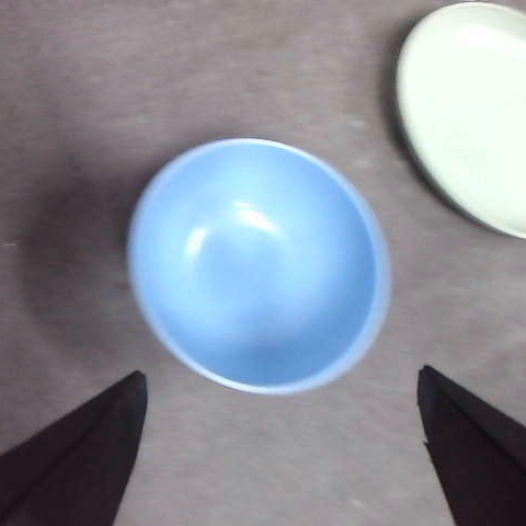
Prompt: Gripper aimed at the bowl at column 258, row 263, within 2 centimeters? Return JSON.
Response: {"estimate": false}

Prompt: Is the bowl still farther away than 10 centimeters along the line the tool tip is pointing? Return JSON.
Response: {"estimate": true}

